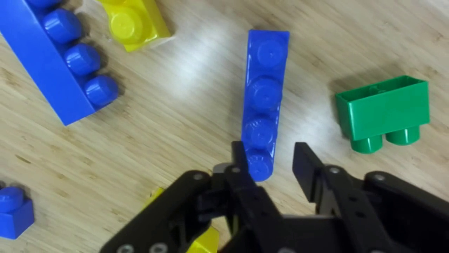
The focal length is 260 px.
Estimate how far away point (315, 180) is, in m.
0.136
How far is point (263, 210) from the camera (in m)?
0.090
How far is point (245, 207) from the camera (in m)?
0.091
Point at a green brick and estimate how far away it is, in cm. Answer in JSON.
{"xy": [382, 108], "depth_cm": 21.8}
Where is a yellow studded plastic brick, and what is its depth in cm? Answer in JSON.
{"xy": [138, 26], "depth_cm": 19.1}
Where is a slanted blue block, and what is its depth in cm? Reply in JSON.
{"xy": [267, 41], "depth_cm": 18.4}
